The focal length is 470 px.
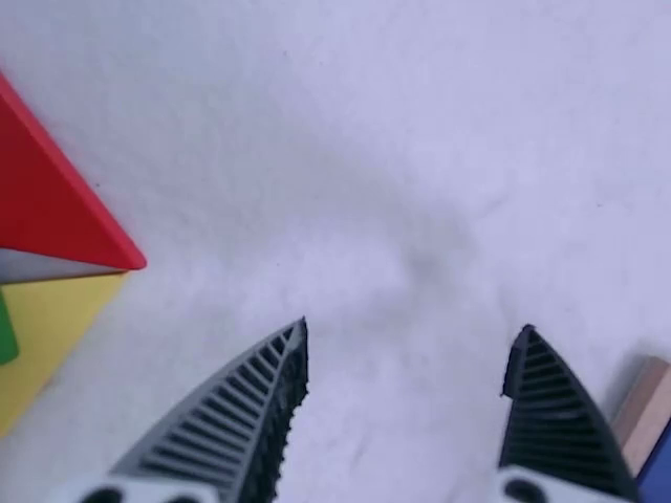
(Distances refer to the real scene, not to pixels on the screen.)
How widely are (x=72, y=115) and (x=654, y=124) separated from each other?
17.1 centimetres

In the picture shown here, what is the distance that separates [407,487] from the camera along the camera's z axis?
160 mm

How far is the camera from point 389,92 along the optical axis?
137 millimetres

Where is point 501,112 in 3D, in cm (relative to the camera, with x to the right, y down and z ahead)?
(4.9, -4.1, 14.0)

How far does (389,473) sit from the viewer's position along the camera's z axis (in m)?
0.158

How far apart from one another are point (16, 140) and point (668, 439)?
0.704 ft

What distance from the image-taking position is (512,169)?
0.143m

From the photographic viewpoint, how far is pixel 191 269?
0.143 metres

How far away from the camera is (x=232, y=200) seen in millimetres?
140

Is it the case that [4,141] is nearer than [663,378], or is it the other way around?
[4,141]

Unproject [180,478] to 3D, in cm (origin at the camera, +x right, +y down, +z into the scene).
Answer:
(-2.5, 3.7, 7.8)

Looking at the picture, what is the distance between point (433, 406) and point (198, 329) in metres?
0.079

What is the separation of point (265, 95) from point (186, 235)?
0.047m

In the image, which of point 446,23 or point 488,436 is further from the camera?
point 488,436

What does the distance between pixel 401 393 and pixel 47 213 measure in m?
0.117

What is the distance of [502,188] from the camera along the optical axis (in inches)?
5.67

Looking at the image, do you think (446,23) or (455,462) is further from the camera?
(455,462)

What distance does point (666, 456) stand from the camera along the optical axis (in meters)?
0.154

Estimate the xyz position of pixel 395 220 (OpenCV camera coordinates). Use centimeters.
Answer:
(1.8, -0.9, 14.4)

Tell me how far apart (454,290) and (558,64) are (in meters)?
0.073

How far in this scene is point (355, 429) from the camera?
6.10 inches
